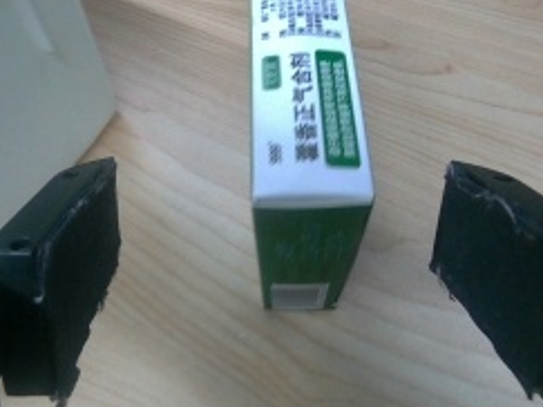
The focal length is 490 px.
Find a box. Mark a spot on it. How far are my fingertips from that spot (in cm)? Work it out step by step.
Where the fingertips would meet: at (267, 197), depth ≈ 11.2 cm
Box: at (313, 188), depth ≈ 10.9 cm
Ahead = object depth - fingertip depth = 10.9 - 11.2 = -0.3 cm
Right of the fingertips ≈ 1.0 cm
Down from the fingertips ≈ -0.2 cm
Total distance = sqrt(ahead^2 + right^2 + down^2) = sqrt((-0.3)^2 + 1.0^2 + (-0.2)^2) = 1.1 cm
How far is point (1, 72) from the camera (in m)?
0.163
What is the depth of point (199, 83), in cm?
24.8
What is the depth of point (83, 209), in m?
0.083
